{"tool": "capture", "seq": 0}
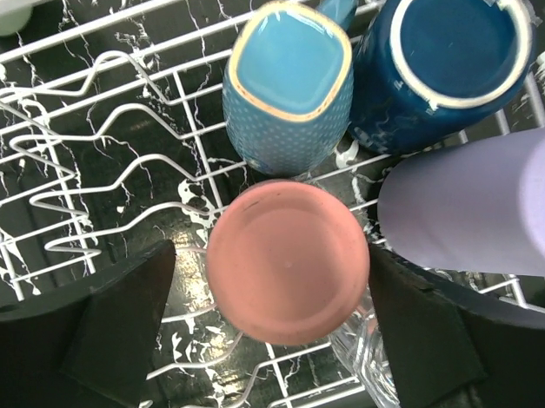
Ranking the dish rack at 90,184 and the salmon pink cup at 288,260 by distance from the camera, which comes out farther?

dish rack

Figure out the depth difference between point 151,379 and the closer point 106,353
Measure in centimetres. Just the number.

19.1

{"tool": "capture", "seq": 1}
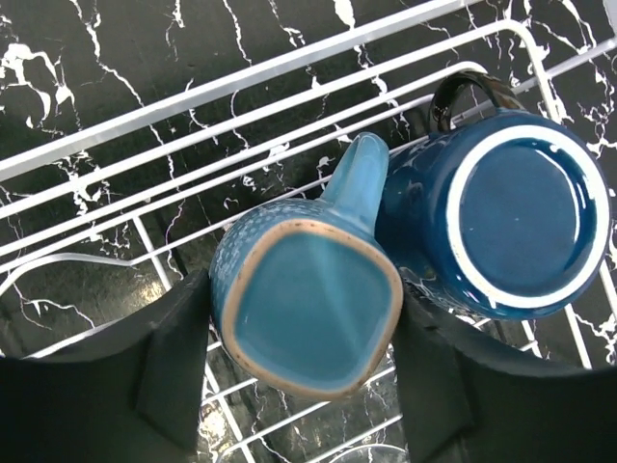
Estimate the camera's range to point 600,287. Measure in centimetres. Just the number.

26.9

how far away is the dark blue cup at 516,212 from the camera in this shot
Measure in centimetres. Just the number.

14.4

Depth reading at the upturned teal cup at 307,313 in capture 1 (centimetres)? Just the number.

11.1

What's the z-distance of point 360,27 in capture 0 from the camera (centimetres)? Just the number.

27.2

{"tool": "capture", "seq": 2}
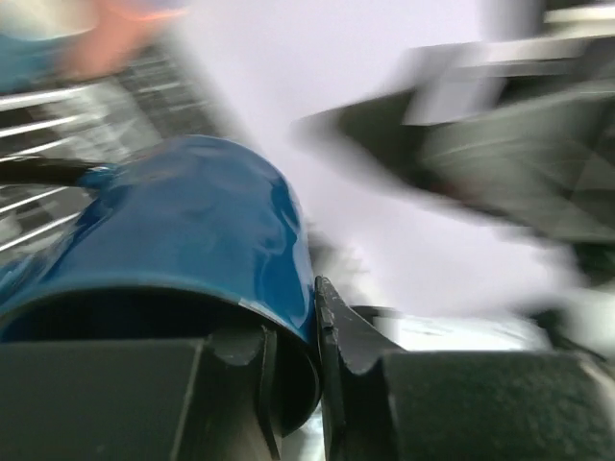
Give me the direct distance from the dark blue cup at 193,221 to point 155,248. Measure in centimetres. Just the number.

1.3

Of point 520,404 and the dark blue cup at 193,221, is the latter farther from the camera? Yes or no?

yes

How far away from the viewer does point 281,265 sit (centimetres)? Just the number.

10.1

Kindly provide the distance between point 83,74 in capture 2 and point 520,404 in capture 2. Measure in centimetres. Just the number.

56.5

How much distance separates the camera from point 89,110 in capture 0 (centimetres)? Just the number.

27.5

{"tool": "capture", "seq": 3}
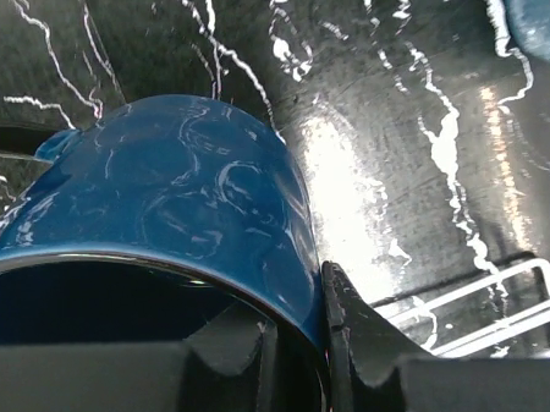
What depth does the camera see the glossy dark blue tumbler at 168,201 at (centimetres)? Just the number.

9.7

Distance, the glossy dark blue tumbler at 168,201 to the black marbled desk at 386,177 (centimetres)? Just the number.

13.6

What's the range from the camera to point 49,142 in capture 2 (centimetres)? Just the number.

39.0

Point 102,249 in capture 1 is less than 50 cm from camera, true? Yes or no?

yes

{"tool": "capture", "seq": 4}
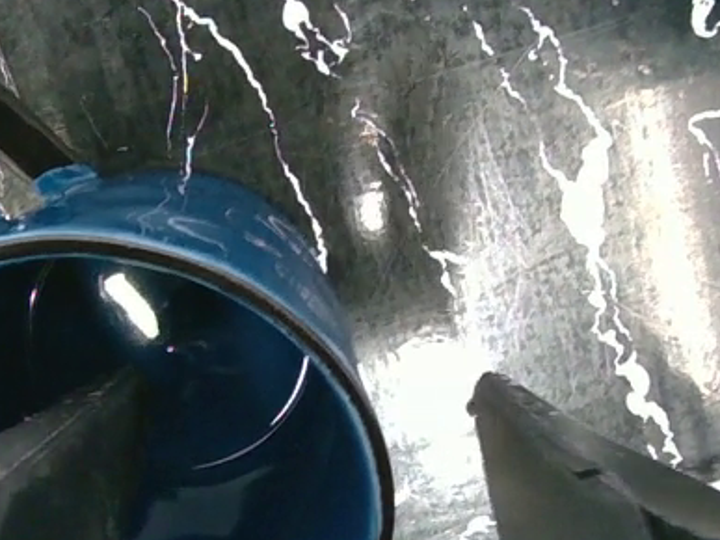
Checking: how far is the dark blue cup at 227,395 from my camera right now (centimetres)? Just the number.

17.6

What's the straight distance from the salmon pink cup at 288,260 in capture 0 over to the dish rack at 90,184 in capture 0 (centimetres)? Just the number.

22.2

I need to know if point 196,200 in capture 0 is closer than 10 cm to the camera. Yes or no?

no

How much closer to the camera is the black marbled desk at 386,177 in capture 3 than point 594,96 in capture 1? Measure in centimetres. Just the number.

4.7

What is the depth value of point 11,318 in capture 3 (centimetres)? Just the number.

12.0

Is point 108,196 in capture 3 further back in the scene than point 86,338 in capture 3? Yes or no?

no

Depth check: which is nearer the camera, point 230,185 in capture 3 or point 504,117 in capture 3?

point 230,185 in capture 3

